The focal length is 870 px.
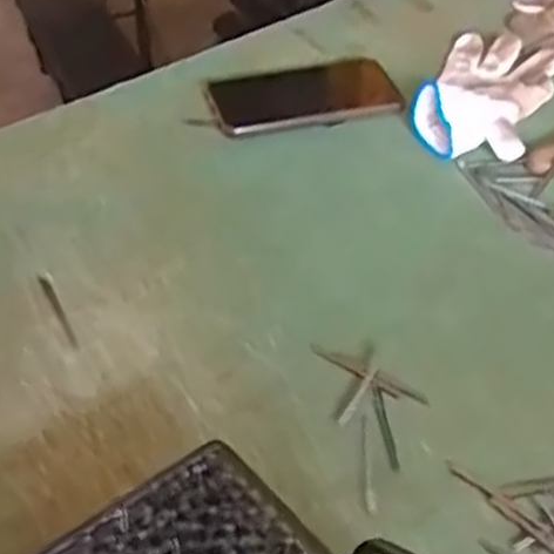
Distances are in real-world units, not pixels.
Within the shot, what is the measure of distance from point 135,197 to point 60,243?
70 mm

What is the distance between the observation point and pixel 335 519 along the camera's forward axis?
50.7 cm

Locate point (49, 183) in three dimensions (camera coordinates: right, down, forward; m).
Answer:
(-0.175, -0.072, 0.681)

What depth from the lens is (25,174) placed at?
2.239ft

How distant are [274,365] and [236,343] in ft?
0.10

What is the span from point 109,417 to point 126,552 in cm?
14.5

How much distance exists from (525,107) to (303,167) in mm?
210

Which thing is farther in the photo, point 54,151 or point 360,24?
point 360,24

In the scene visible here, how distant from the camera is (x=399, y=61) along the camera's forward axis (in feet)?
2.73

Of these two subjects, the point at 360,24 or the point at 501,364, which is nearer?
the point at 501,364

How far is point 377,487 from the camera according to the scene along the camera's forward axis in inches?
20.50

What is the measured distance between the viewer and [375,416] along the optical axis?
0.56 meters

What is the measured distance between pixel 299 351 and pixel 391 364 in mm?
63

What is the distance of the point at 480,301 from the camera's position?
0.64m

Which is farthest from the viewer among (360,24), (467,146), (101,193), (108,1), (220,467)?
(108,1)

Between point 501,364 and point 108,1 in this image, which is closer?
point 501,364

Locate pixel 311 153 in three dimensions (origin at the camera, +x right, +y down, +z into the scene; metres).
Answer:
(0.030, -0.106, 0.752)

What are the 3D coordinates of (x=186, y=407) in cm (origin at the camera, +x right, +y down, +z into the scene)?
(-5.8, 8.4, 55.6)

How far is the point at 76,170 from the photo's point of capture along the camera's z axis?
2.274 ft

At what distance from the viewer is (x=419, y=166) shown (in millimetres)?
740

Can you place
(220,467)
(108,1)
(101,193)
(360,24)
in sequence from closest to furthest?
1. (220,467)
2. (101,193)
3. (360,24)
4. (108,1)

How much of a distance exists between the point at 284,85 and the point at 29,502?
444 mm

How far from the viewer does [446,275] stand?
657mm
